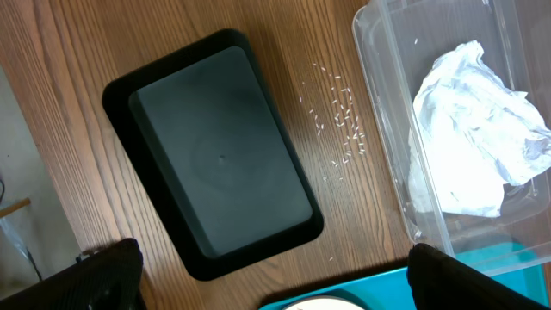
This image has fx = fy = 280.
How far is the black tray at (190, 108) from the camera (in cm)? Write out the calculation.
Physical size ~ 28.5 cm
Edges: (167, 56), (258, 260)
Size in the image = sqrt((258 - 167)**2 + (260 - 56)**2) = 223 px
Depth = focal length * physical size / size in the image = 280 * 28.5 / 223 = 35.8 cm
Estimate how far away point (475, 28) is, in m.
0.339
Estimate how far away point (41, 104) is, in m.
0.368
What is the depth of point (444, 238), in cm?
28.3
